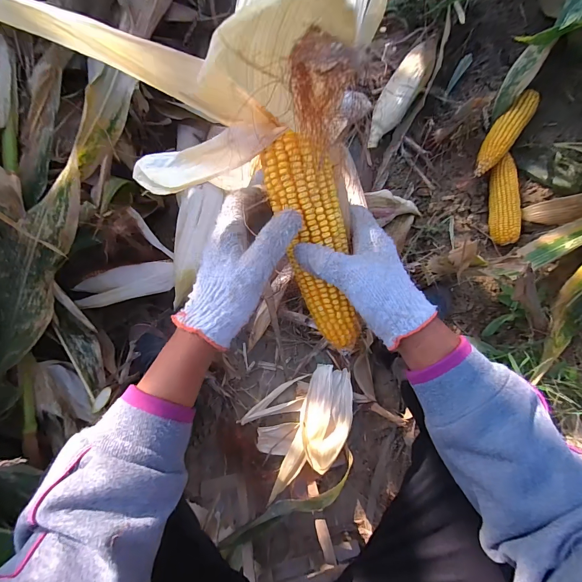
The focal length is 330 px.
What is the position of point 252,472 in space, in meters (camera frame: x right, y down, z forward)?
(-0.078, 0.367, 0.671)

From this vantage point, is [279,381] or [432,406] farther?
[279,381]

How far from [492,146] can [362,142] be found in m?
0.27

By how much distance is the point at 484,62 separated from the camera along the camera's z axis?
0.75 meters

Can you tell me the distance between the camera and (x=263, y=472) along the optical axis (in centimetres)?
67.5

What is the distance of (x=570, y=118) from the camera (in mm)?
723

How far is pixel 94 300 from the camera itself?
0.64m

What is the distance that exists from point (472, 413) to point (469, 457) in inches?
1.61

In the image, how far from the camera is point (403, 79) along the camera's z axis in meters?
0.70

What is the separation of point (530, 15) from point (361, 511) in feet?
4.05

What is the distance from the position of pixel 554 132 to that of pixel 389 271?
0.76 m

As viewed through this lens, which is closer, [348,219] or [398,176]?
[348,219]

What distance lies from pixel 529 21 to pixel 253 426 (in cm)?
113.8

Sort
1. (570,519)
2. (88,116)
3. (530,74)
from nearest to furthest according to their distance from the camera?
1. (570,519)
2. (88,116)
3. (530,74)

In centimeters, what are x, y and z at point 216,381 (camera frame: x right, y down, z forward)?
(-16.0, 19.5, 71.1)

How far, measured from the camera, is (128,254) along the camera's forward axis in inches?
26.92

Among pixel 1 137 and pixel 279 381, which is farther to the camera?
pixel 279 381

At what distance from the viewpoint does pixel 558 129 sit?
0.73 meters

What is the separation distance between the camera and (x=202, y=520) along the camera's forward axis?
1.907ft

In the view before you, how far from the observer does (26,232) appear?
50.2 cm

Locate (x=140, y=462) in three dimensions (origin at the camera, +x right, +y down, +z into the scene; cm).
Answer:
(-10.9, 12.4, 24.0)

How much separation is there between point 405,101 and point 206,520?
91.4 cm

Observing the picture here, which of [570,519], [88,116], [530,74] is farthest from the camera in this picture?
[530,74]
